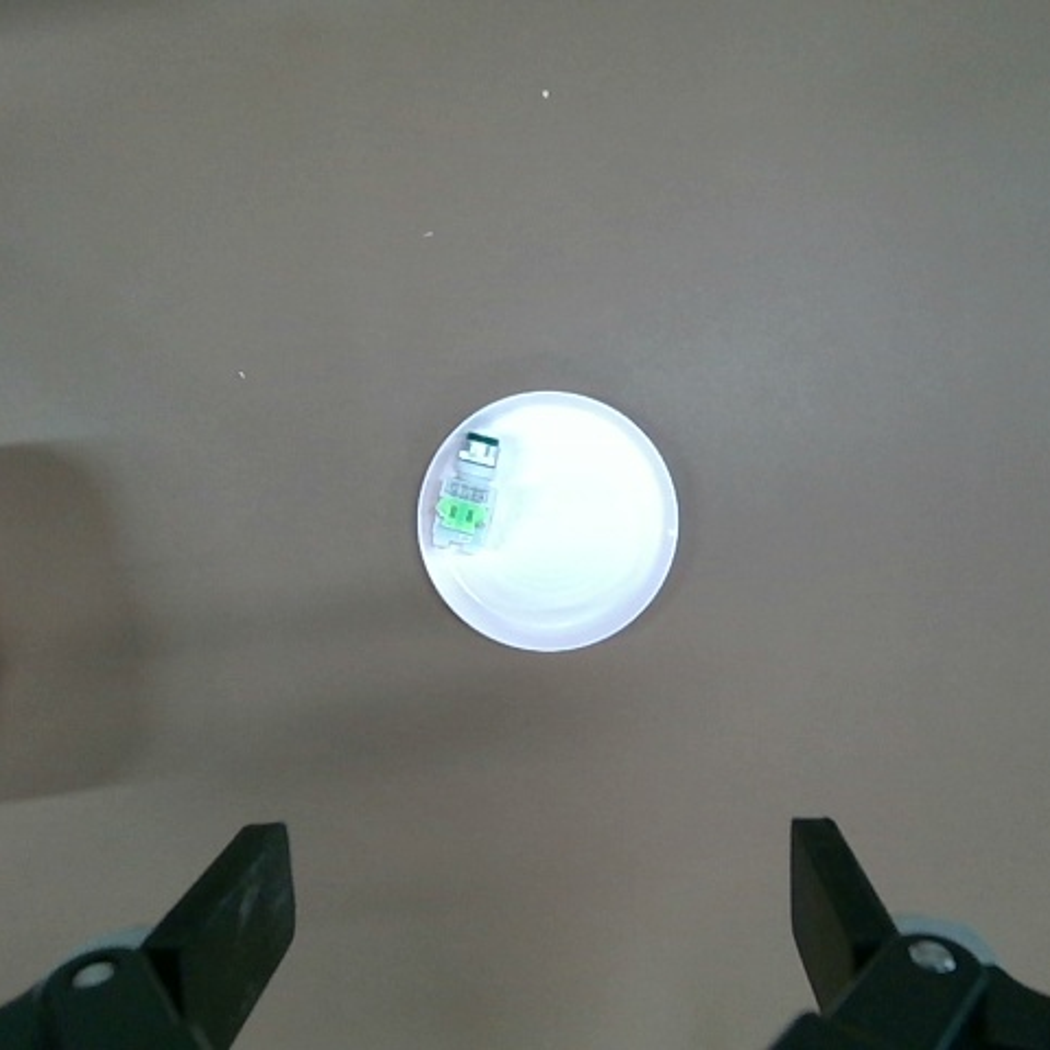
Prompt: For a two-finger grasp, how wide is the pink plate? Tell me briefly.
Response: Looks like 18.3 centimeters.

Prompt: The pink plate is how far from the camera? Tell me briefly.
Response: About 61.6 centimeters from the camera.

